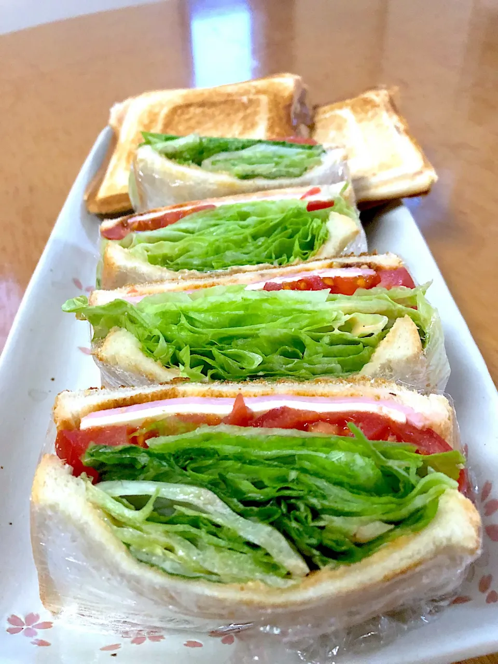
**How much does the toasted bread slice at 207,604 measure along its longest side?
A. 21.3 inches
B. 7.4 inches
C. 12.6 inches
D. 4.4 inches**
D

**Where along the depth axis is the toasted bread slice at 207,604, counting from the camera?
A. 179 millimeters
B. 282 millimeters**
A

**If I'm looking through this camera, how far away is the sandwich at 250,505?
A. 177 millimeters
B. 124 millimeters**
A

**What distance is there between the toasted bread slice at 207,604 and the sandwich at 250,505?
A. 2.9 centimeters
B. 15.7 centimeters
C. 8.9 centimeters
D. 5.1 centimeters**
A

